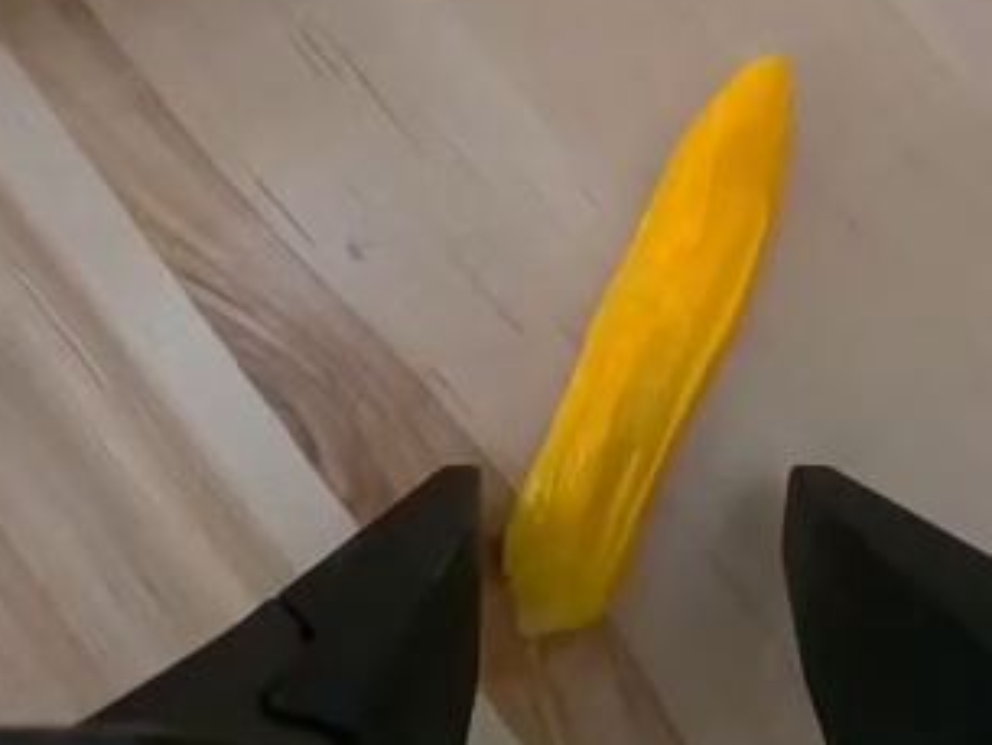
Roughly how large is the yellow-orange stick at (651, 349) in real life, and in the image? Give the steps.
True size ≈ 6.8 cm
Opposite edges: (528, 632), (778, 60)
Apparent size = sqrt((778 - 528)^2 + (632 - 60)^2) = 624 px
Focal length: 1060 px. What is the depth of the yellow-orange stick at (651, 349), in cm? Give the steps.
Depth = focal length * true size / apparent size = 1060 * 6.8 / 624 = 11.6 cm
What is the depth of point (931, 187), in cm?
12.6
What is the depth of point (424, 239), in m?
0.121
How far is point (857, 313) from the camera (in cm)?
12.2
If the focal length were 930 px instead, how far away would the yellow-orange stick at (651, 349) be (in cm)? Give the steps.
Depth = focal length * true size / apparent size = 930 * 6.8 / 624 = 10.1 cm
